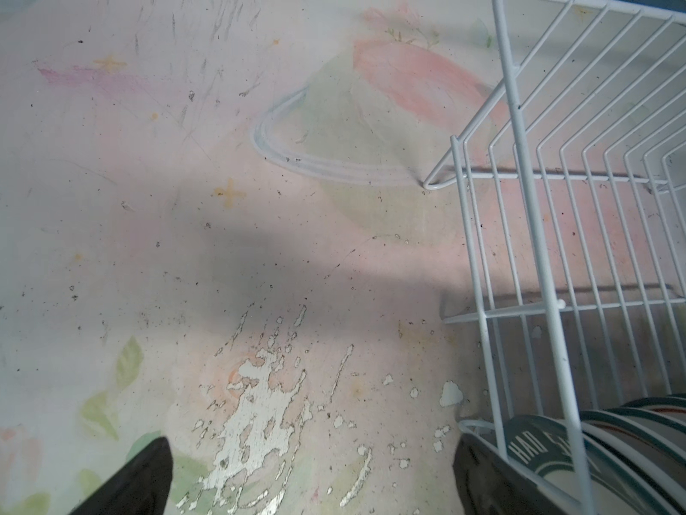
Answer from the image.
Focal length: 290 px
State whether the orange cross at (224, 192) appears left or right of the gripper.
In this image, the orange cross at (224, 192) sits on the gripper's left.
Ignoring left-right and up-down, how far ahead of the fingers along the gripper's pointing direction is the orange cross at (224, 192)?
The forward distance from the fingertips along the gripper's pointing direction to the orange cross at (224, 192) is 6.8 in.
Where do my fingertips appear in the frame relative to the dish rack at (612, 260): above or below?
In the frame, the fingertips are below the dish rack at (612, 260).
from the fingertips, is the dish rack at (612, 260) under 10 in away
No
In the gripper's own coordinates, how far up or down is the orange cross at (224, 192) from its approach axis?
The gripper's vertical error to the orange cross at (224, 192), expressed in its own frame, is 1.8 in up.
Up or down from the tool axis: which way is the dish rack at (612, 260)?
In the gripper frame, the vertical direction toward the dish rack at (612, 260) is down.
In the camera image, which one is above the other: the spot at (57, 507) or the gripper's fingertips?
In the camera image, the gripper's fingertips are above the spot at (57, 507).
